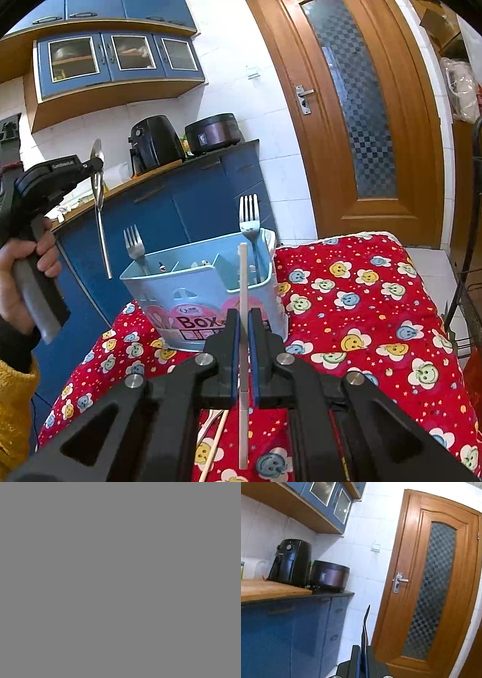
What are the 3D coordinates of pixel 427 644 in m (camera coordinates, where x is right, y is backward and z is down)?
(0.602, -1.182, 0.559)

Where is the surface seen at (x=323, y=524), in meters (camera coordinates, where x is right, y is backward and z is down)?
(-0.316, -1.200, -0.481)

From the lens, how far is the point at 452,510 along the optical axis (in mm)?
1199

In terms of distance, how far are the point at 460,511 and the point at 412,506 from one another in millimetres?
496

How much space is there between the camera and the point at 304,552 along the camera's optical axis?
0.880 metres

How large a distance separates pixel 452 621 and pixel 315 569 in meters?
1.244

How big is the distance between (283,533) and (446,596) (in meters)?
1.448

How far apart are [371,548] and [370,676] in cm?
134.5

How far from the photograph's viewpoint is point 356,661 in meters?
0.090

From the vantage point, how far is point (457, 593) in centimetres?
115.2

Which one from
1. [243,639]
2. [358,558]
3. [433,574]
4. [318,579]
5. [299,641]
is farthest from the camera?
[358,558]

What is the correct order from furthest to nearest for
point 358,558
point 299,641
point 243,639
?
1. point 358,558
2. point 299,641
3. point 243,639

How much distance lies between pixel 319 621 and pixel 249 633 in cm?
53.4

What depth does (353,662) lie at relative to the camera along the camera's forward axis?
0.293 ft

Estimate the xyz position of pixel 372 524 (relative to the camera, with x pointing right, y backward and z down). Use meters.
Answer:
(0.102, -1.383, -0.537)

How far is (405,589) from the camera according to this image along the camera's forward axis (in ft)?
4.118

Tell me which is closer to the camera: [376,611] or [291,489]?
[291,489]

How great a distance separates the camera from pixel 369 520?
54.82 inches

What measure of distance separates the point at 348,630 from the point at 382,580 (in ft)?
1.868

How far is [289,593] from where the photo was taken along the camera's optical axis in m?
0.565

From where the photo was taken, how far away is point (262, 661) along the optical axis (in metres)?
0.433

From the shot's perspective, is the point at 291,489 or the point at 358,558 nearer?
the point at 291,489

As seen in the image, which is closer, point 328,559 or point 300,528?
point 300,528
